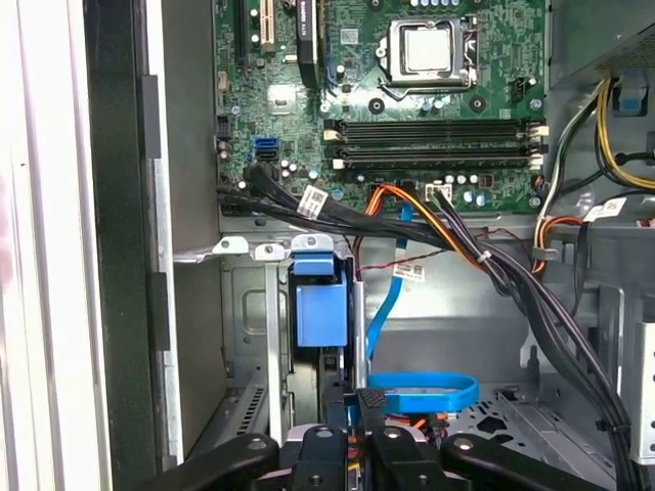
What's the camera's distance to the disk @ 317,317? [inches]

6.8 in or so.

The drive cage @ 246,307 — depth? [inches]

It's about 13.0 in away.

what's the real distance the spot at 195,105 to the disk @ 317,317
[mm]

Somewhere around 167 mm.

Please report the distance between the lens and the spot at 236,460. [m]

Around 0.098 m.

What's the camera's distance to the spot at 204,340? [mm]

Estimated at 269 mm.

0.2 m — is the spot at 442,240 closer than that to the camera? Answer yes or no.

no

